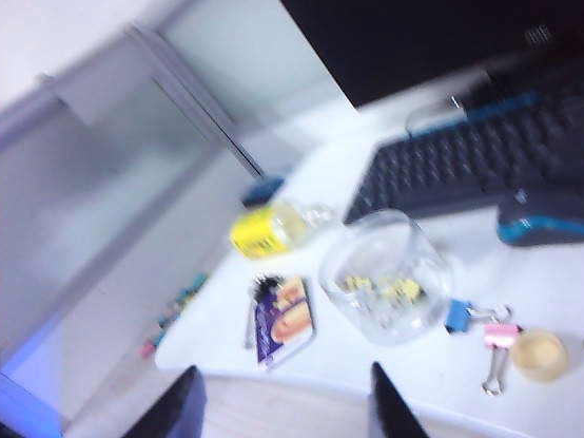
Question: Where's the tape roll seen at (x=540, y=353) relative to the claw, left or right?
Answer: Right.

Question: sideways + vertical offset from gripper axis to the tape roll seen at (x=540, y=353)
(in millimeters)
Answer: Right: 140 mm / down: 176 mm.

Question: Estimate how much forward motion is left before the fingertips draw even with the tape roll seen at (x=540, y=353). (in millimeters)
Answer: 150 mm.

